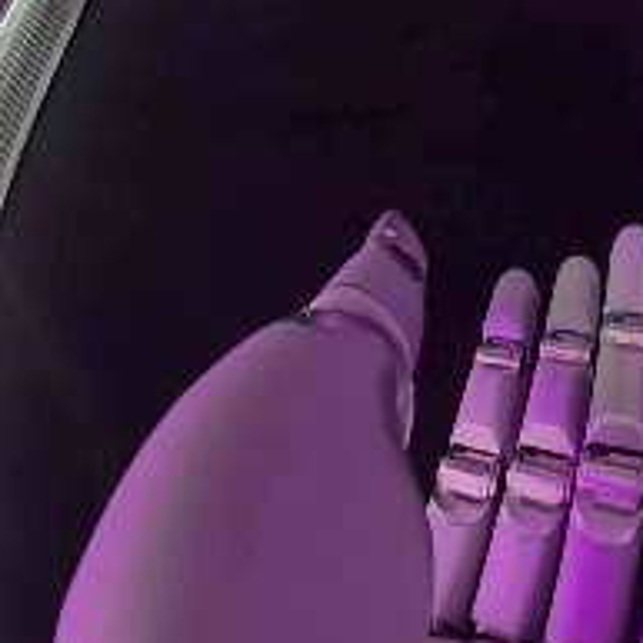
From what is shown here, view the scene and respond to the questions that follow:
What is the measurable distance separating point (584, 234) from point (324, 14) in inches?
20.83

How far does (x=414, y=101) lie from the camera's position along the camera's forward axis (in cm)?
59.8

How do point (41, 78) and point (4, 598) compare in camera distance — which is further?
point (41, 78)

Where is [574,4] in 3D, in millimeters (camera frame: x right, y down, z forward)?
(345, -370, 528)

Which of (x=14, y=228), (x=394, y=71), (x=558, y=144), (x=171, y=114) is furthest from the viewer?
(x=14, y=228)

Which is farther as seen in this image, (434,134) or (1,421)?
(1,421)

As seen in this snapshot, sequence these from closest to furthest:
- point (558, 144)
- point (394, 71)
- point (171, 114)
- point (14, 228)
point (558, 144) → point (394, 71) → point (171, 114) → point (14, 228)

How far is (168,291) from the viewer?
2.332 feet

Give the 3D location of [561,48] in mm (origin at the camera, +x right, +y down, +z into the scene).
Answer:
(312, -303, 520)

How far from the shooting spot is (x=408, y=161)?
578mm

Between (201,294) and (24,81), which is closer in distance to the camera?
(201,294)

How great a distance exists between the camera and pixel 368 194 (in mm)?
591

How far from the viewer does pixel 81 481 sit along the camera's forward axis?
69.9 cm

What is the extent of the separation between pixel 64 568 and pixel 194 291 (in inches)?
17.50

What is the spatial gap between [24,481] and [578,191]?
100.4 centimetres

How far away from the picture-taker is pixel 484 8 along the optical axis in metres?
0.590

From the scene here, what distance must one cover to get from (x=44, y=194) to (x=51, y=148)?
0.136 metres

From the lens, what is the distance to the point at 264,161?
2.265 ft

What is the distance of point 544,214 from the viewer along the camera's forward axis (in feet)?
1.573

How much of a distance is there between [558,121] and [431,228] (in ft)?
0.644

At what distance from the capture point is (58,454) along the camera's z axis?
745 millimetres

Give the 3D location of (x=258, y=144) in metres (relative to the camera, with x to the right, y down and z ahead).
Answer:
(-0.103, -0.225, 0.708)

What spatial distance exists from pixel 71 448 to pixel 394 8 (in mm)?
797
